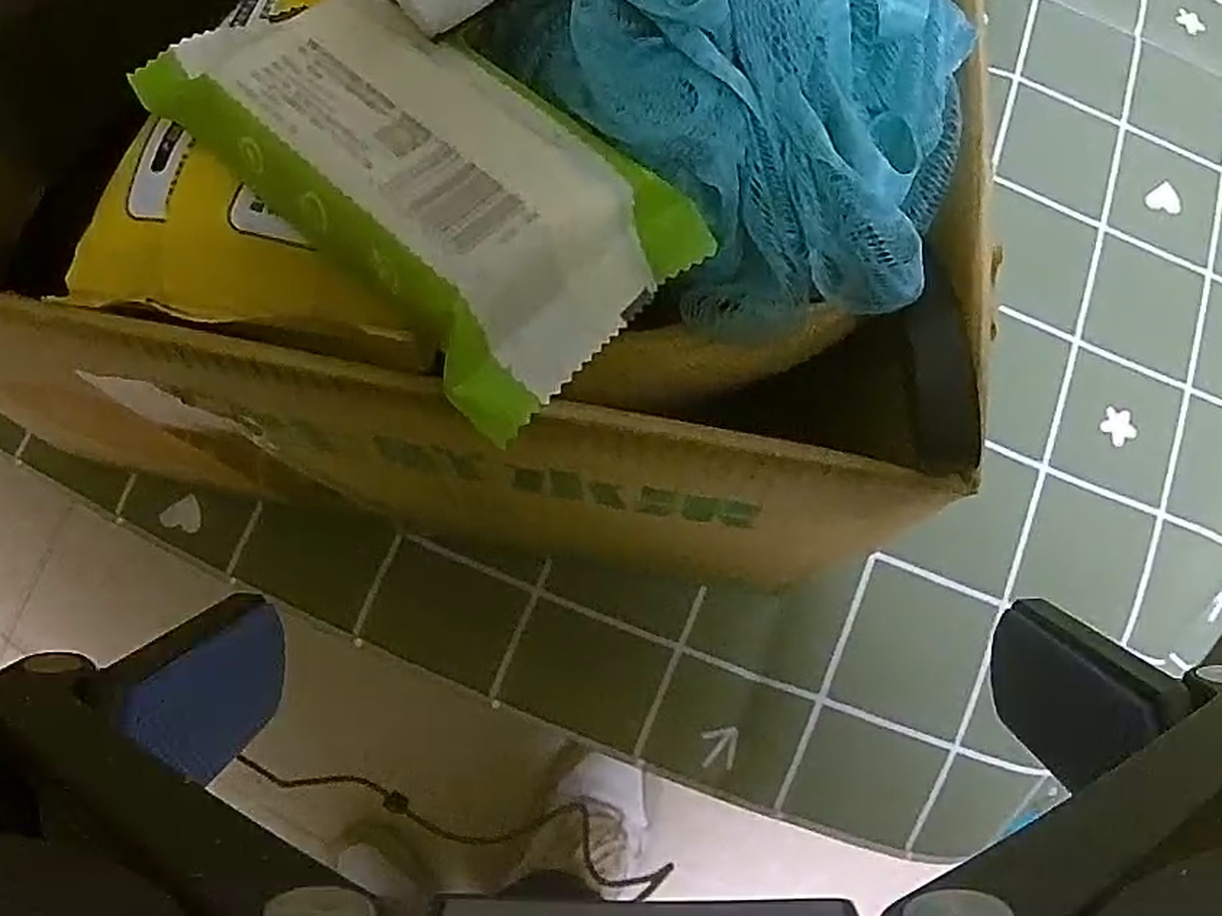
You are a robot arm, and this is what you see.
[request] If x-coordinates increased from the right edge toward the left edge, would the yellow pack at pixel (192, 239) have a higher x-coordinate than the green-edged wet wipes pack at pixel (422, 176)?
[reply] yes
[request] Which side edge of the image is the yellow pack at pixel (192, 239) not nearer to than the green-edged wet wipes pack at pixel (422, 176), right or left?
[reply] right
